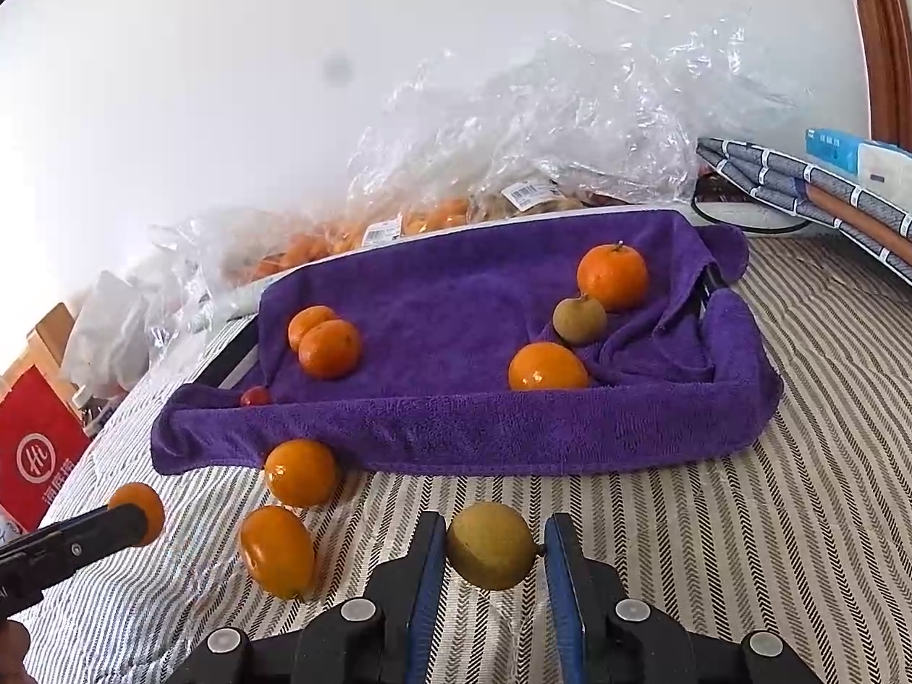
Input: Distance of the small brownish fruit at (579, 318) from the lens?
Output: 22.5 centimeters
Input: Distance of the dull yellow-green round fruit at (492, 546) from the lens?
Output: 11.2 centimeters
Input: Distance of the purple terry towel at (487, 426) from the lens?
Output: 17.3 centimeters
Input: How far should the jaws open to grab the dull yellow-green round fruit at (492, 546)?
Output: 2.5 centimeters
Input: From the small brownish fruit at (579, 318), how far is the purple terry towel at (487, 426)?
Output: 8.8 centimeters
